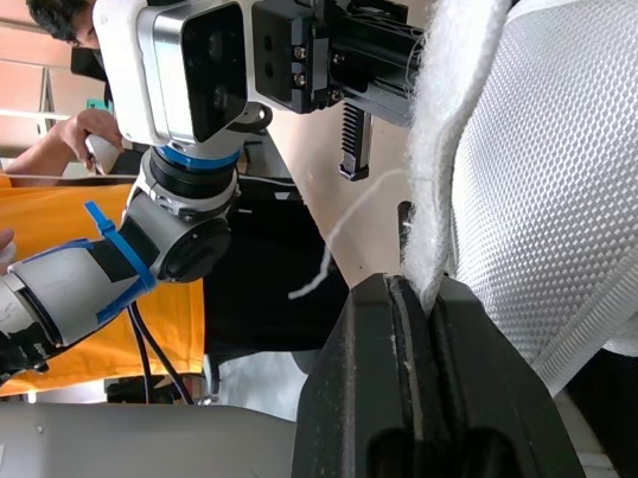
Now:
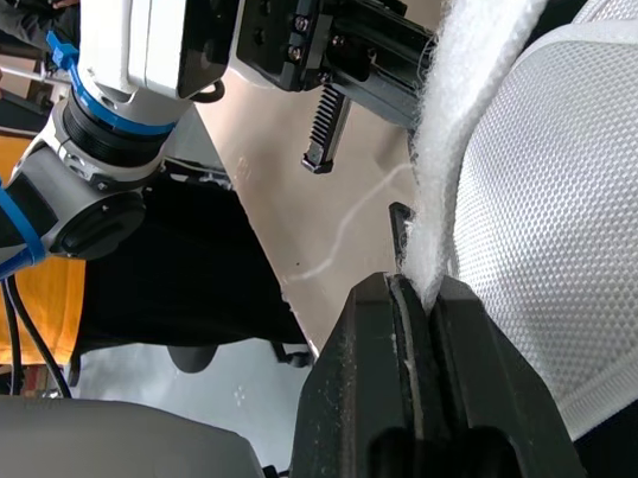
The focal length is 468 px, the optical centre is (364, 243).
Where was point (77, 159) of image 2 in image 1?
[165, 198]
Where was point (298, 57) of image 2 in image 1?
[303, 82]
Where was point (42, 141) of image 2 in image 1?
[138, 188]
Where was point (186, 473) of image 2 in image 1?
[281, 467]
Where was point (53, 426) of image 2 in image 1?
[169, 427]
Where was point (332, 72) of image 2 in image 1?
[340, 89]
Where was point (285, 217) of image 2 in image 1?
[347, 224]
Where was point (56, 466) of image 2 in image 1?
[173, 461]
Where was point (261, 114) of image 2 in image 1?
[318, 130]
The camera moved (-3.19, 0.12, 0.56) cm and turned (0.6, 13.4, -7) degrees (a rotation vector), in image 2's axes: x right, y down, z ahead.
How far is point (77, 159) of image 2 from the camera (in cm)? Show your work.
Match in image 1: (165, 198)
Lens distortion: small
Corrected for the turn = (165, 198) rotated by (-0.6, -13.4, 7) degrees = (27, 162)
Disparity in x = 27 - 77 = -50 px
Pixels from centre = 27 - 364 = -337 px
Depth = (focal length * move right - pixels from centre * move ahead) / disparity = (468 * (-3.19) - (-337) * 0.56) / (-50) = (-1492.92 - (-188.72)) / (-50) = -1304.2 / (-50) = 26.1 cm
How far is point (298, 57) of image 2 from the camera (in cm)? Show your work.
Match in image 1: (303, 82)
Lens distortion: small
Corrected for the turn = (303, 82) rotated by (-0.6, -13.4, 7) degrees = (208, 65)
Disparity in x = 208 - 298 = -90 px
Pixels from centre = 208 - 364 = -156 px
Depth = (focal length * move right - pixels from centre * move ahead) / disparity = (468 * (-3.19) - (-156) * 0.56) / (-90) = (-1492.92 - (-87.36)) / (-90) = -1405.56 / (-90) = 15.6 cm
